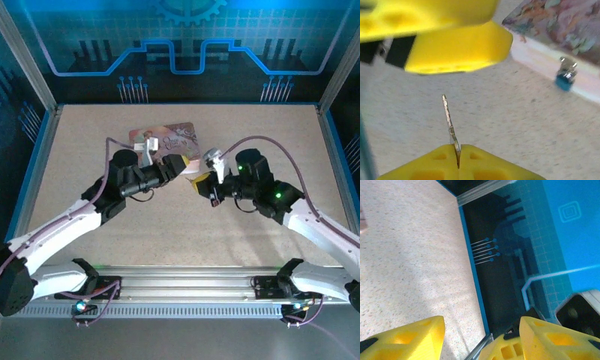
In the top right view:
How far is it, along the gripper's heading, from the fingertips to the tiny blue-teal padlock at pixel (565, 77), in millimetres?

around 206 millimetres

left or right of the gripper, the tiny blue-teal padlock at pixel (565, 77)?

right

Tell me the up/down offset of the pink illustrated tin box at pixel (591, 21) relative to the end effector's line of sight in the wrist image. [millimetres]

up: 5 millimetres

Which way to the pink illustrated tin box at pixel (591, 21) from the tool tip, left or right?

right

if the hand moves 500 millimetres straight ahead, does it still fall short of the pink illustrated tin box at pixel (591, 21)

no

